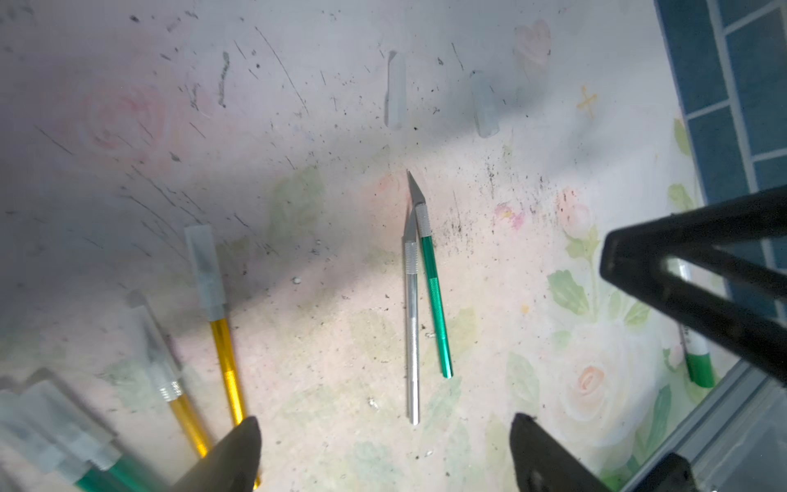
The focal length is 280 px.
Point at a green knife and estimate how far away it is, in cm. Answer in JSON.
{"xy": [419, 202], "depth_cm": 18.0}
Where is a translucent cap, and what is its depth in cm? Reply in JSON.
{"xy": [203, 257], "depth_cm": 14.7}
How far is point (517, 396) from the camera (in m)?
0.213
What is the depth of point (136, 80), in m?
0.136
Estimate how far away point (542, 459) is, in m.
0.073
